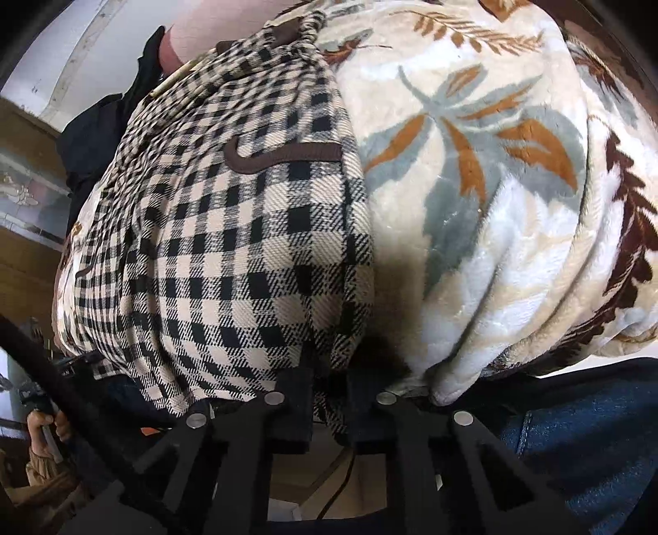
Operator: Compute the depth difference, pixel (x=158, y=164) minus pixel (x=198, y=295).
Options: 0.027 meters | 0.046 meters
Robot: 0.046 meters
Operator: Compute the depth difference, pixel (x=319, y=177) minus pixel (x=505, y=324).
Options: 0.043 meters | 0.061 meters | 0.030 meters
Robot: 0.030 meters
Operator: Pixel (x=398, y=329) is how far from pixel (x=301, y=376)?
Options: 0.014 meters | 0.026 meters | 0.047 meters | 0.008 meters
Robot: 0.047 meters
